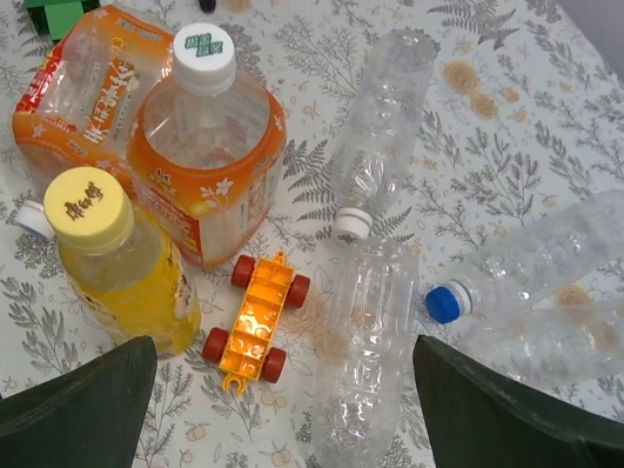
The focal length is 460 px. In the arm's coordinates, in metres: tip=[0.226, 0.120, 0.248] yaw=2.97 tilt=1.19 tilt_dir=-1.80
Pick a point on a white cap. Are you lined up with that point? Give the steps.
White cap: at (202, 46)
Where the gripper would land if it went straight down: (244, 399)
Error right in the picture ≈ -0.036 m
Error up in the picture ≈ 0.147 m
Picture right, in the arm's axes = (cos(yaw), sin(yaw)) = (cos(2.97), sin(2.97)) = (-0.985, 0.171)
Picture up, in the arm's axes = (-sin(yaw), cos(yaw)) = (-0.171, -0.985)
Move = error right × picture right + error up × picture up = -0.036 × (-0.985, 0.171) + 0.147 × (-0.171, -0.985) = (0.010, -0.151) m
New position = tip + move = (0.226, 0.120) + (0.010, -0.151) = (0.236, -0.031) m
Length of the move = √(0.010² + (-0.151)²) = 0.151 m
Lined up (within 0.02 m)? 0.151 ≥ 0.02, so no
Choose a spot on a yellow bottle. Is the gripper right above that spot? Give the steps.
Yellow bottle: at (125, 267)
Where the gripper would land if it went straight down: (244, 399)
Error right in the picture ≈ -0.062 m
Error up in the picture ≈ 0.040 m
Picture right, in the arm's axes = (cos(yaw), sin(yaw)) = (cos(2.97), sin(2.97)) = (-0.985, 0.171)
Picture up, in the arm's axes = (-sin(yaw), cos(yaw)) = (-0.171, -0.985)
Move = error right × picture right + error up × picture up = -0.062 × (-0.985, 0.171) + 0.040 × (-0.171, -0.985) = (0.054, -0.050) m
New position = tip + move = (0.226, 0.120) + (0.054, -0.050) = (0.280, 0.070) m
Length of the move = √(0.054² + (-0.050)²) = 0.074 m
Lined up (within 0.02 m)? 0.074 ≥ 0.02, so no
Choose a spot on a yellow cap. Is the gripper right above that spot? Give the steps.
Yellow cap: at (88, 205)
Where the gripper would land if it went straight down: (244, 399)
Error right in the picture ≈ -0.071 m
Error up in the picture ≈ 0.053 m
Picture right, in the arm's axes = (cos(yaw), sin(yaw)) = (cos(2.97), sin(2.97)) = (-0.985, 0.171)
Picture up, in the arm's axes = (-sin(yaw), cos(yaw)) = (-0.171, -0.985)
Move = error right × picture right + error up × picture up = -0.071 × (-0.985, 0.171) + 0.053 × (-0.171, -0.985) = (0.061, -0.064) m
New position = tip + move = (0.226, 0.120) + (0.061, -0.064) = (0.287, 0.056) m
Length of the move = √(0.061² + (-0.064)²) = 0.088 m
Lined up (within 0.02 m)? 0.088 ≥ 0.02, so no
